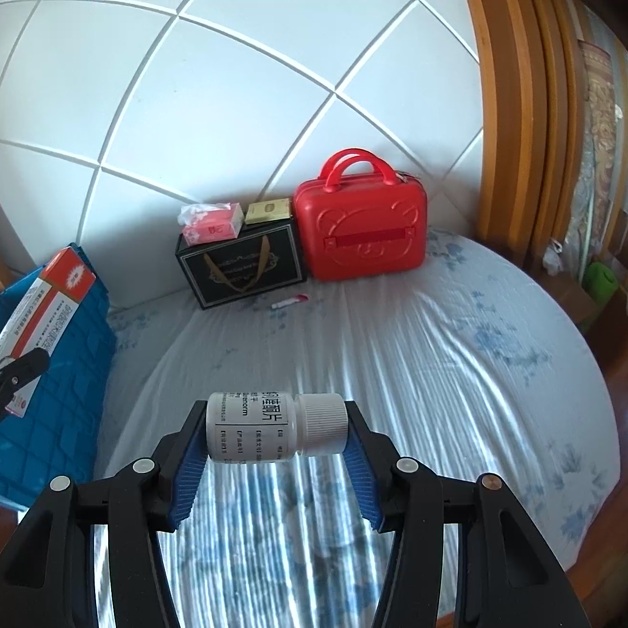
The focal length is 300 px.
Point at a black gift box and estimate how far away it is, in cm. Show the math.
Location: (243, 271)
Edge pixels: (185, 274), (300, 249)
Size in the image = sqrt((300 - 185)**2 + (274 - 249)**2) = 118 px
True size ~ 27.8 cm
Depth = focal length * true size / size in the image = 300 * 27.8 / 118 = 70.7 cm
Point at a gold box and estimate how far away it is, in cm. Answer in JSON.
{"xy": [267, 211], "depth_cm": 64.4}
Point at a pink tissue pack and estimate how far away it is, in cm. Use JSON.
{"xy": [212, 225], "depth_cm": 58.4}
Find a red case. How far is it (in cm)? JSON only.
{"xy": [362, 222], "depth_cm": 58.2}
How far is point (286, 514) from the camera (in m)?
0.387
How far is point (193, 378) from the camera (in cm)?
60.9
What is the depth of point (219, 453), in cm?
10.2
